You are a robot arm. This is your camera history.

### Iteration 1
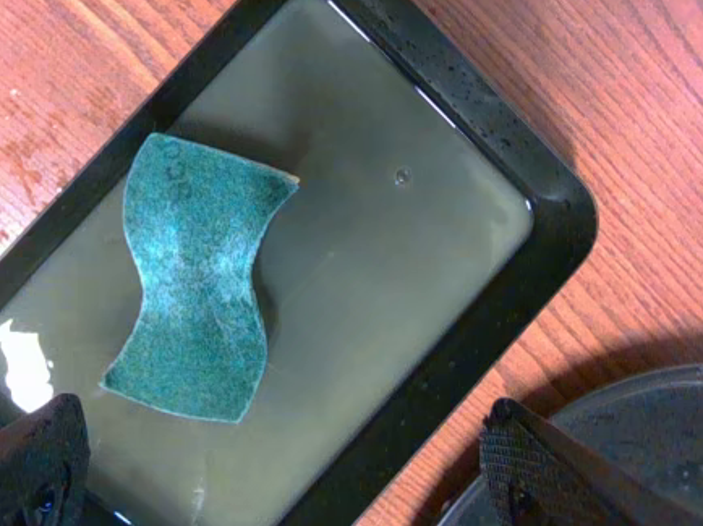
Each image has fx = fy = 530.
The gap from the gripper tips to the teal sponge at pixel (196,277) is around 5.4 in.

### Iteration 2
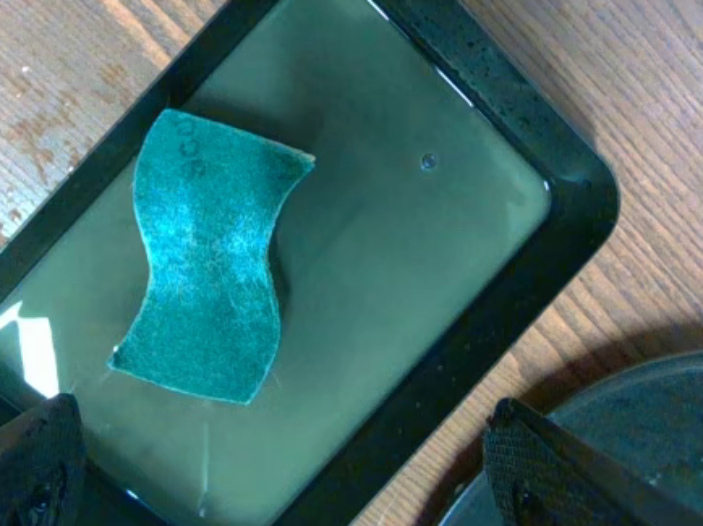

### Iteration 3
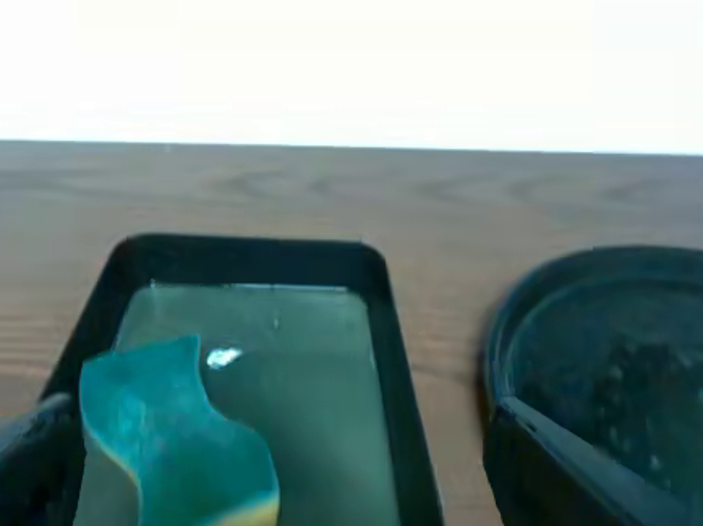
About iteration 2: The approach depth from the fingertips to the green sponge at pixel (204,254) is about 5.0 in.
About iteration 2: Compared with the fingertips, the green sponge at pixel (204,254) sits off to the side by 1.3 in to the left.
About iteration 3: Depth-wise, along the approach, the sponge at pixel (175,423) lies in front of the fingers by 4.9 in.
